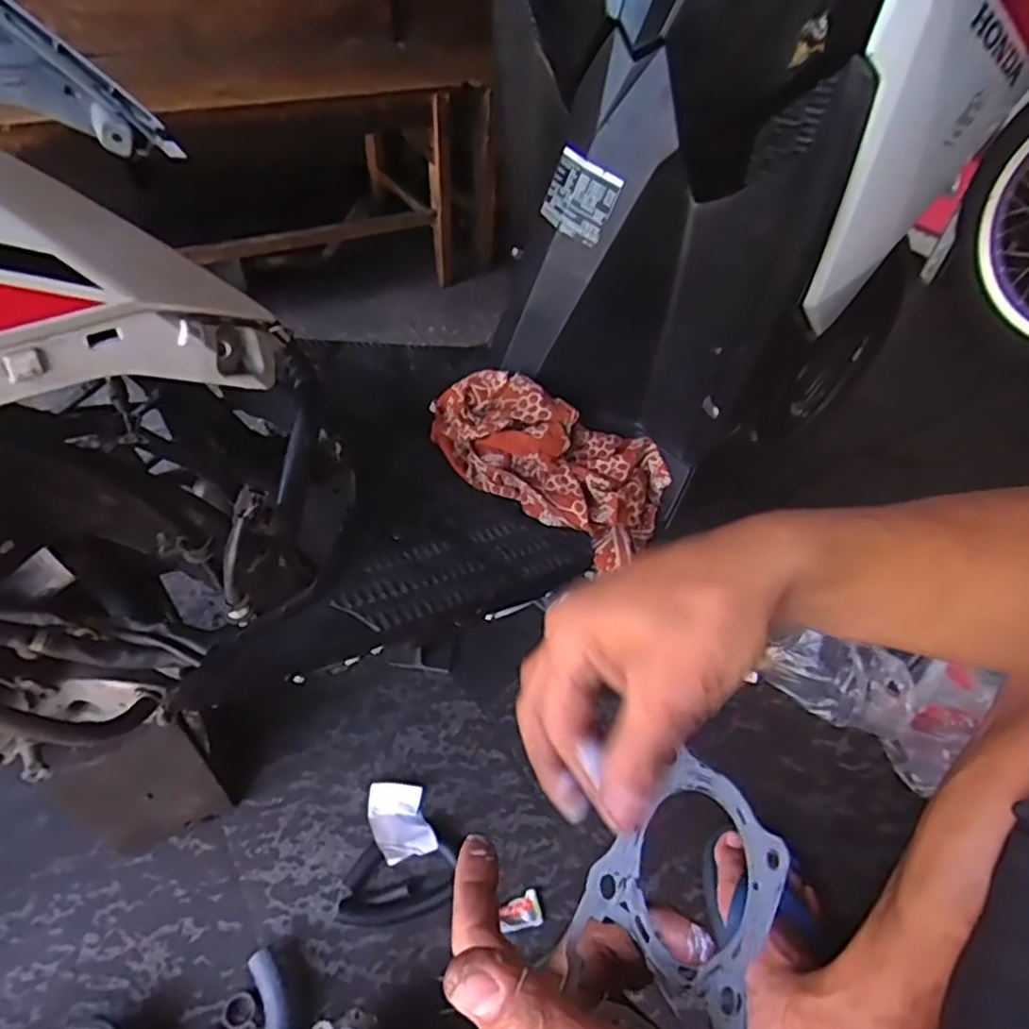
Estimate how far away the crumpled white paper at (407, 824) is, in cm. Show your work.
Edges: (374, 782), (398, 863)
True size ≈ 8.7 cm
Apparent size = √((398 − 374)² + (863 − 782)²) = 84 px
Focal length ≈ 660 px
Depth = focal length × true size / apparent size = 660 × 8.7 / 84 = 68.4 cm
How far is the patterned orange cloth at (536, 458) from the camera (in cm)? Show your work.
Edges: (442, 392), (652, 536)
True size ≈ 24.0 cm
Apparent size = √((652 − 442)² + (536 − 392)²) = 255 px
Depth = focal length × true size / apparent size = 660 × 24.0 / 255 = 62.1 cm
